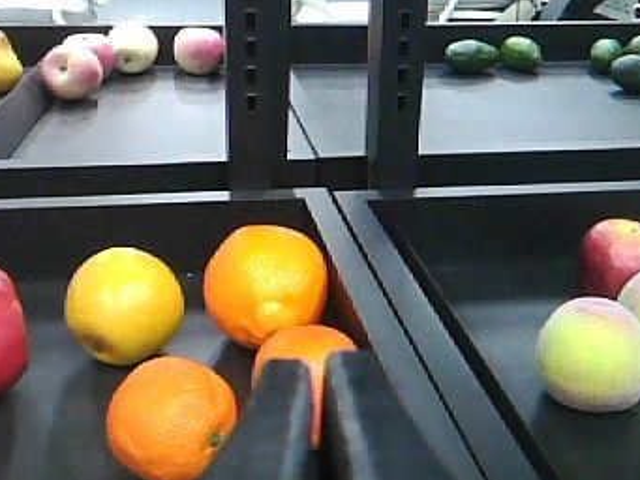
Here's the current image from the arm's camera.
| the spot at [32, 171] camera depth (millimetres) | 872 |
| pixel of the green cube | Not visible. |
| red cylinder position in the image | Not in frame. |
